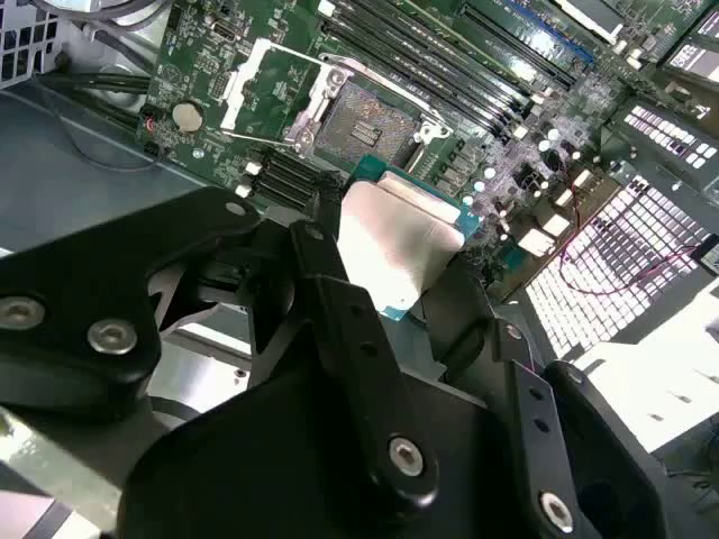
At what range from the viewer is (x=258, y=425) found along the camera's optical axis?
0.064 m

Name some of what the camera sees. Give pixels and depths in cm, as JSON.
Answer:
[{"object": "thin metal locking lever", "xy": [403, 94], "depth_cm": 29.8}, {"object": "cpu cover", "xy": [335, 88], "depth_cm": 29.4}]

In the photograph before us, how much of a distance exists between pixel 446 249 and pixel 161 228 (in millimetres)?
94

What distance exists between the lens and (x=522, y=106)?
0.297m

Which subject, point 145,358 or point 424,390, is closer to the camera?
point 145,358

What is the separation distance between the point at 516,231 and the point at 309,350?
296 mm

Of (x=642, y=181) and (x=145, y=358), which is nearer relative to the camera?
(x=145, y=358)

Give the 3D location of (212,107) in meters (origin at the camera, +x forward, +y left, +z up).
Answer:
(0.306, 0.100, 0.110)

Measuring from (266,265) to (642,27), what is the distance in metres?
0.297

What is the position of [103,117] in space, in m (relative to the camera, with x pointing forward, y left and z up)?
(0.325, 0.186, 0.110)

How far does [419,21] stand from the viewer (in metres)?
0.271

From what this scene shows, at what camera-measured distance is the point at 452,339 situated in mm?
129

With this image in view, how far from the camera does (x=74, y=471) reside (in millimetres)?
57

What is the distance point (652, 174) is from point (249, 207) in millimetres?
277

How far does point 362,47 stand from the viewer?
0.281 m

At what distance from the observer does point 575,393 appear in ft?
0.338

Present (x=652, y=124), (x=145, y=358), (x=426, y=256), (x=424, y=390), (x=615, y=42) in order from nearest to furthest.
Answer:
(x=145, y=358) < (x=424, y=390) < (x=426, y=256) < (x=615, y=42) < (x=652, y=124)

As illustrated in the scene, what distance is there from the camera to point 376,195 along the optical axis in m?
0.144
